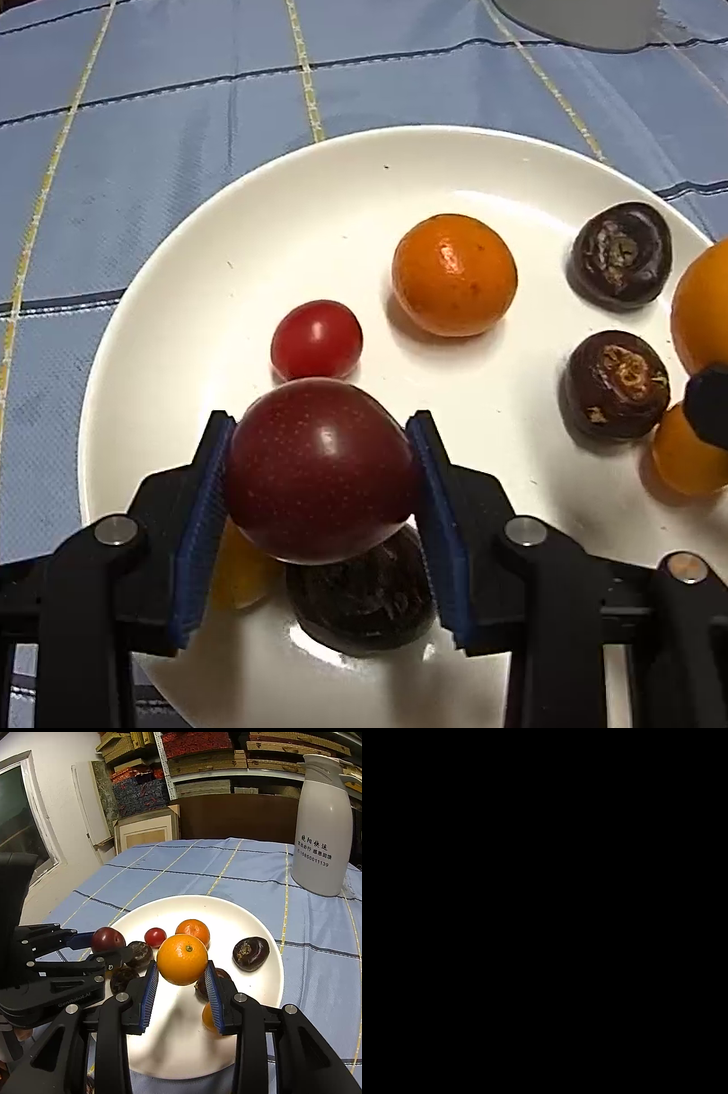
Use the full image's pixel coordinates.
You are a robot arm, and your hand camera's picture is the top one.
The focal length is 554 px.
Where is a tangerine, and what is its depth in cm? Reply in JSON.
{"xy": [455, 274], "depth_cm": 17.8}
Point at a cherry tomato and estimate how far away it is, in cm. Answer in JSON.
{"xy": [315, 339], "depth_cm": 17.7}
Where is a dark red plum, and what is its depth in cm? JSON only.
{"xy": [322, 479], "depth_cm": 9.0}
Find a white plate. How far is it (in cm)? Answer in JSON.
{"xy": [291, 205], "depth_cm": 22.5}
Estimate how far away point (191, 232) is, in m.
0.203
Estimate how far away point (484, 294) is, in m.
0.180
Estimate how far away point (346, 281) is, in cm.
22.0
